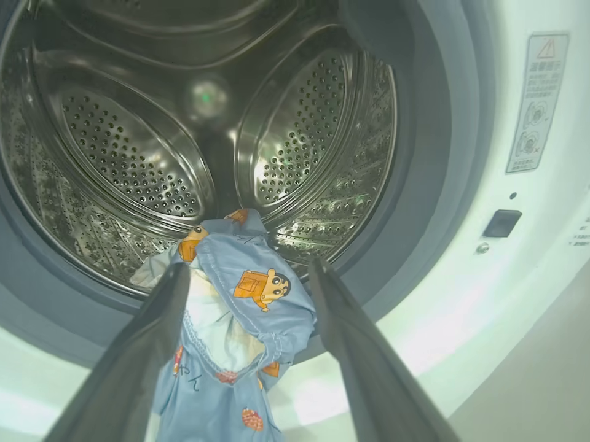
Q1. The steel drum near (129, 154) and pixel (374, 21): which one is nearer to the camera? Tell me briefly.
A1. Should be pixel (374, 21).

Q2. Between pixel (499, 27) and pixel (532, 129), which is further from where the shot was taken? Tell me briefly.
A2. That's pixel (532, 129).

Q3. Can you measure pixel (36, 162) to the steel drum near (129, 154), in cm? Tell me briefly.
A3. Estimated: 13.9 cm.

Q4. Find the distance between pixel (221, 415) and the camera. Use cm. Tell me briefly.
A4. Roughly 22.4 cm from the viewpoint.

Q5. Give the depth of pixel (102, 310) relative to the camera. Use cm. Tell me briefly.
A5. Around 23.2 cm.

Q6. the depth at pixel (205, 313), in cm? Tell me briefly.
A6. Looks like 23.6 cm.

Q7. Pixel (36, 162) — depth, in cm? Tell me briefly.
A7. About 35.9 cm.

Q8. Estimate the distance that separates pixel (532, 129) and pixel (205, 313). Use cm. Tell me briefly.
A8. Estimated: 25.7 cm.

